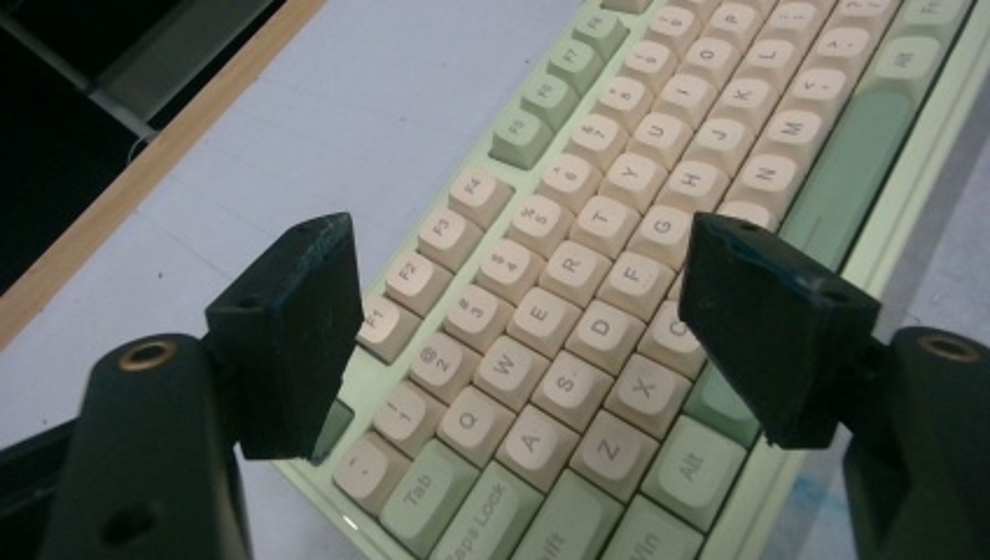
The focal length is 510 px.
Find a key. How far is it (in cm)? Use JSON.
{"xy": [442, 474], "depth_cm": 14.0}
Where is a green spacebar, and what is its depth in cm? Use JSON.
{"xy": [820, 229], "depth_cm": 13.9}
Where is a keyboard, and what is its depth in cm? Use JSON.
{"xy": [540, 435], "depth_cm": 13.7}
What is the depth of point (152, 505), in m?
0.05
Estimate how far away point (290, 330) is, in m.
0.08
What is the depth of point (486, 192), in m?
0.18
